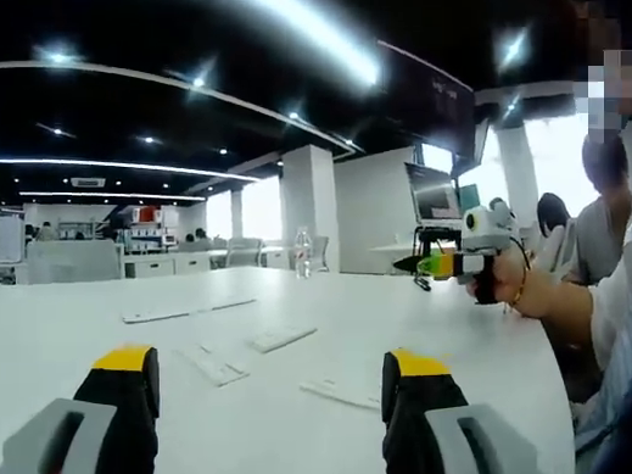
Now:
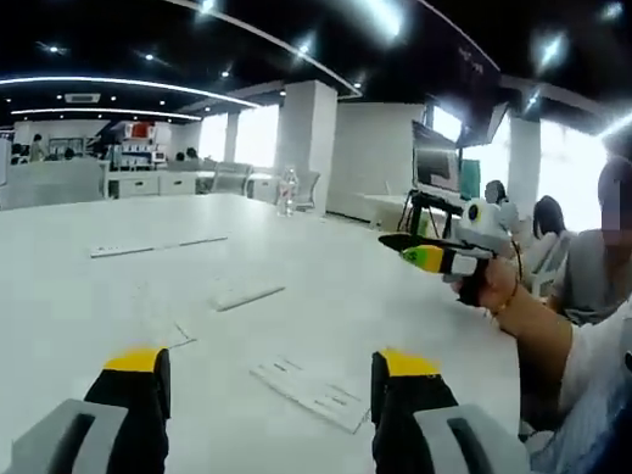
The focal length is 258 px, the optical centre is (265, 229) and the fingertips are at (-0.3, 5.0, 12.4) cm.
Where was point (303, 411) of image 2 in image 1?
[359, 409]
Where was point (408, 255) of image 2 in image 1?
[423, 266]
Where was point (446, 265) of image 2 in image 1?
[457, 267]
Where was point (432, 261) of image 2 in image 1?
[445, 266]
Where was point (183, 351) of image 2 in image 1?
[239, 384]
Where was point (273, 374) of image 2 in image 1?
[325, 388]
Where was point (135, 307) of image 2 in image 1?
[183, 357]
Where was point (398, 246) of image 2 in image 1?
[412, 268]
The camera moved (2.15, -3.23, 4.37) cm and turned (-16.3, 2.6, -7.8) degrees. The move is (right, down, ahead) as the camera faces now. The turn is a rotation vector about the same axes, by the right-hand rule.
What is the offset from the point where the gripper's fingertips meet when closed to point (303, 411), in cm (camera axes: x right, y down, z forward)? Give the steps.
In image 1: (359, 409)
Lens distortion: too large to triangulate
Depth ≈ 15.5 cm
Right of the camera ≈ 2.7 cm
Down from the camera ≈ 13.4 cm
Offset = (right, down, depth) - fingertips = (2.7, 13.4, 15.5) - (-0.3, 5.0, 12.4) = (3.0, 8.4, 3.1) cm
Is that point where the fingertips would close? no
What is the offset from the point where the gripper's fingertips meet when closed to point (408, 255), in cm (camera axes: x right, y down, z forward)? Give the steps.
In image 1: (423, 266)
Lens distortion: too large to triangulate
Depth ≈ 23.7 cm
Right of the camera ≈ 14.8 cm
Down from the camera ≈ 2.6 cm
Offset = (right, down, depth) - fingertips = (14.8, 2.6, 23.7) - (-0.3, 5.0, 12.4) = (15.1, -2.4, 11.3) cm
Is that point where the fingertips would close? no
